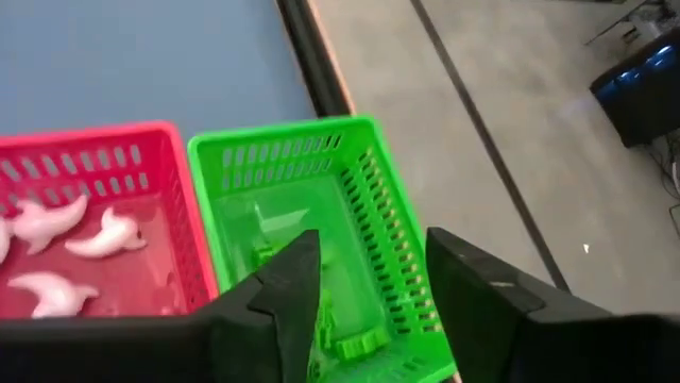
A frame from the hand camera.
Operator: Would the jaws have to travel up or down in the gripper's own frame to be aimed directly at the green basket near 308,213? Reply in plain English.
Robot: In the tool frame, pointing straight at the green basket near 308,213 requires the gripper to move down.
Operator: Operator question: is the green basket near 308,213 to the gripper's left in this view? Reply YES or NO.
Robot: YES
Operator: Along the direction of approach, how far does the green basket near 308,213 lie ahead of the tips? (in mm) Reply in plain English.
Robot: The forward offset of the green basket near 308,213 from the gripper's fingertips along the gripper's pointing direction is 117 millimeters.
